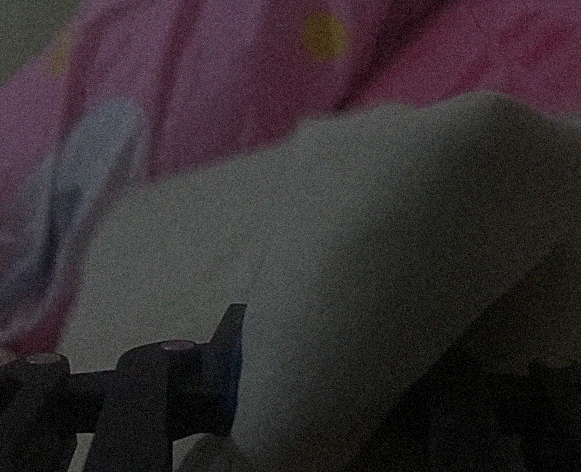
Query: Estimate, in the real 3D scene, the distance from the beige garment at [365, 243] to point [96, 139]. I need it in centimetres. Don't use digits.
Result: Fifty-three centimetres
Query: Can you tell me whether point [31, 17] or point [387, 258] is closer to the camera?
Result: Point [387, 258]
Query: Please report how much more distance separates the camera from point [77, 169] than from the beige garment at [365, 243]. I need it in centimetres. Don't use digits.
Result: Forty-eight centimetres
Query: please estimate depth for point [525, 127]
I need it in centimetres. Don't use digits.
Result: Nine centimetres
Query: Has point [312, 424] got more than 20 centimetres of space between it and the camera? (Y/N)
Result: N
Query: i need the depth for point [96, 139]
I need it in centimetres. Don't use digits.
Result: Fifty-seven centimetres
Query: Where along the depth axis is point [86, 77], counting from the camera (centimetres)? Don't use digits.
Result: Sixty centimetres
